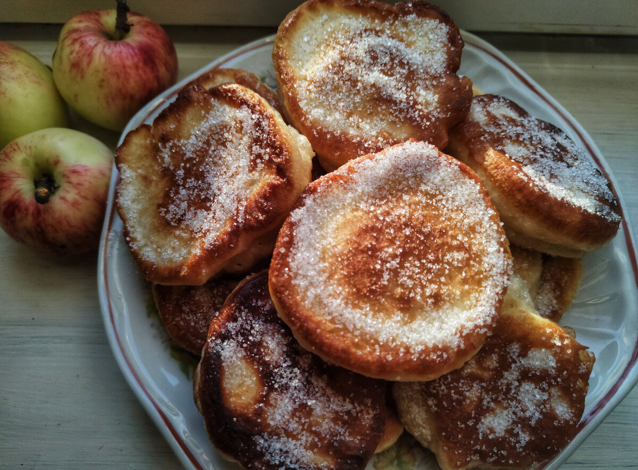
**Which is nearer to us in this shot, the point at (20, 94) or the sugar-dusted pancake seen at (392, 265)?**
sugar-dusted pancake seen at (392, 265)

**Tell me the distance from the camera to the point at (181, 242). (in cm) Number only.**
26.0

**distance camera the point at (60, 330)
(in cm) Number only.**
29.5

**What depth would a depth sensor at the camera report for the point at (605, 261) in cm? Number only.**
28.1

**How much is the distance from the point at (60, 330) to the sugar-dusted pancake seen at (392, 265) in cm? Number only.**
16.1

**Can you measure the point at (20, 94) to the point at (605, 261) in cm? Number only.**
28.3

